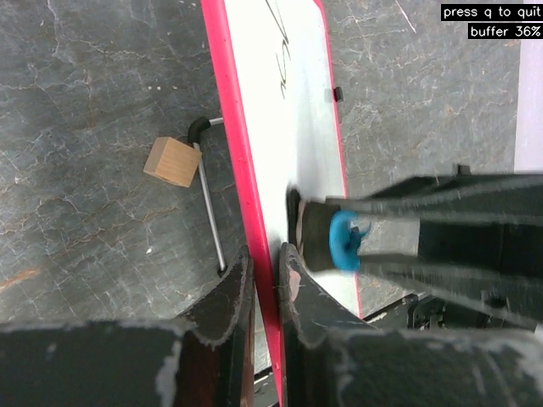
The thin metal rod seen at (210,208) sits 7.4 inches from the gripper's fingertips.
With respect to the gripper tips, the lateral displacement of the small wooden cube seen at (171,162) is 2.9 inches left.
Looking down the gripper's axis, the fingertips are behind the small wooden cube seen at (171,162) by 4.7 inches.
